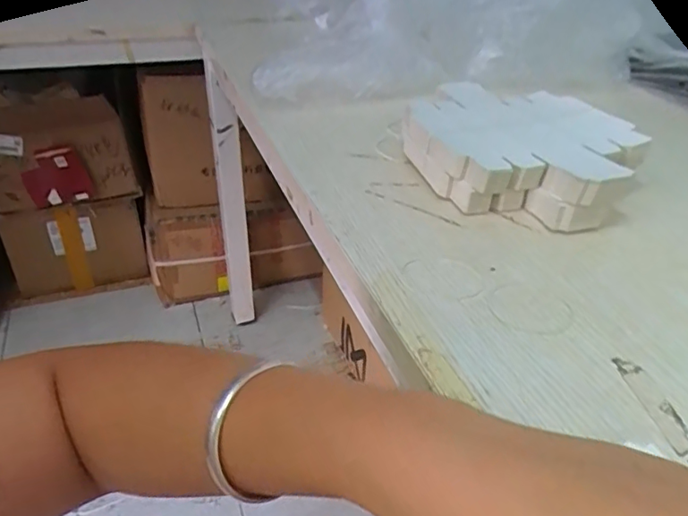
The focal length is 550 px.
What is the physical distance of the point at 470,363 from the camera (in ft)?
1.116

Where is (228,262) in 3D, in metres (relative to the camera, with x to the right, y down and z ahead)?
(-0.296, 0.010, 1.402)

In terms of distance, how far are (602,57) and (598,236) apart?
16.05 inches

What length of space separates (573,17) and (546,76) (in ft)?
0.257

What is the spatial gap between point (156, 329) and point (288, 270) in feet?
1.314

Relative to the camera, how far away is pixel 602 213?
0.454 metres

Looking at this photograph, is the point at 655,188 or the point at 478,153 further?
the point at 655,188

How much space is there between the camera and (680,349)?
0.347 meters

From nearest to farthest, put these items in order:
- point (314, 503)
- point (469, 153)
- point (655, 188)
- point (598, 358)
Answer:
point (598, 358), point (469, 153), point (655, 188), point (314, 503)

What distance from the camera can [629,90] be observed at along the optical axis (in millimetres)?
762

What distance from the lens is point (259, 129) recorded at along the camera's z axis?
0.678 m

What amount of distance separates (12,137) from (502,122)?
1164mm

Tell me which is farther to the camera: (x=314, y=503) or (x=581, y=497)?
(x=314, y=503)

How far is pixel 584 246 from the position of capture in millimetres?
444

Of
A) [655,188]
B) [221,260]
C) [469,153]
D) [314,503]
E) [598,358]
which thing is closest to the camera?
[598,358]

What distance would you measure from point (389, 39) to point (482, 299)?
21.07 inches

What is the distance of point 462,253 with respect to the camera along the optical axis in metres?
0.428

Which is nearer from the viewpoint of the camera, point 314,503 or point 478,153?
point 478,153

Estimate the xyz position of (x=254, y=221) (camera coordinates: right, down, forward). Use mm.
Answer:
(-224, -91, 1367)

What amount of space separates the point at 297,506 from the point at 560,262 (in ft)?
2.673

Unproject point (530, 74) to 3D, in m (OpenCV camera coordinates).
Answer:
(0.244, -0.240, 0.717)

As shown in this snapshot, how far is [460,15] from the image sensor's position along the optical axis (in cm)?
75.1

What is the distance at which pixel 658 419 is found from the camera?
30.6 centimetres
